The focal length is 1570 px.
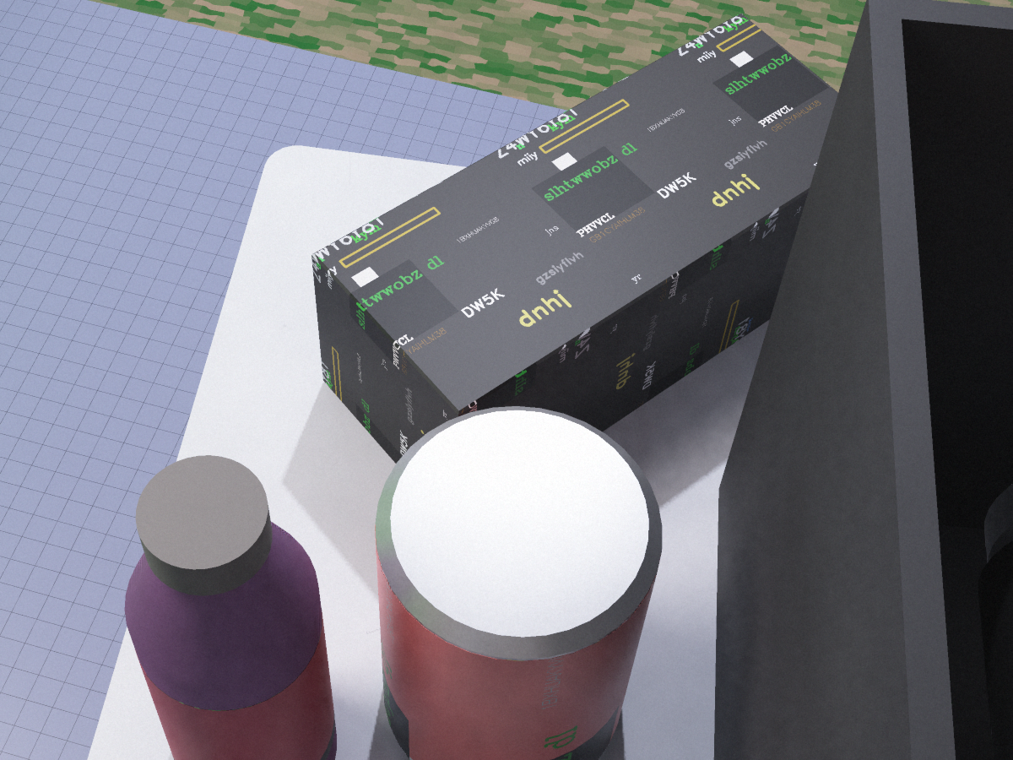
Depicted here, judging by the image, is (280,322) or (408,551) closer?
(408,551)

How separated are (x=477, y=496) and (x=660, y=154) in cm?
17.2

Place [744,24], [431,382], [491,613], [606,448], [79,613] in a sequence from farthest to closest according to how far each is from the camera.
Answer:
[744,24], [79,613], [431,382], [606,448], [491,613]

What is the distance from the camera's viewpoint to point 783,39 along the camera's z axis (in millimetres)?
1681

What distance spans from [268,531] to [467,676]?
0.225ft

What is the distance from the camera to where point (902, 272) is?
311mm

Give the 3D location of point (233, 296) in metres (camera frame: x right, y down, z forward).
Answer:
(-0.100, -0.030, 0.575)

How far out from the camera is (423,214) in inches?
19.97

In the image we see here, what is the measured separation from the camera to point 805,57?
1.67 metres

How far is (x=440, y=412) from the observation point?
0.48 m

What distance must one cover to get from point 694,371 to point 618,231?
0.262 ft

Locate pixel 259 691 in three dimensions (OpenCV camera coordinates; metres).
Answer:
(-0.061, 0.077, 0.391)

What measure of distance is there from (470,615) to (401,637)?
3.1cm

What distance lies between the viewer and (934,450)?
0.49m

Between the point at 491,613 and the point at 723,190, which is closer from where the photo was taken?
the point at 491,613

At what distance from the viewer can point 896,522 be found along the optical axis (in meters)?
0.28

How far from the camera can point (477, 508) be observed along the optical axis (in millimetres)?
403
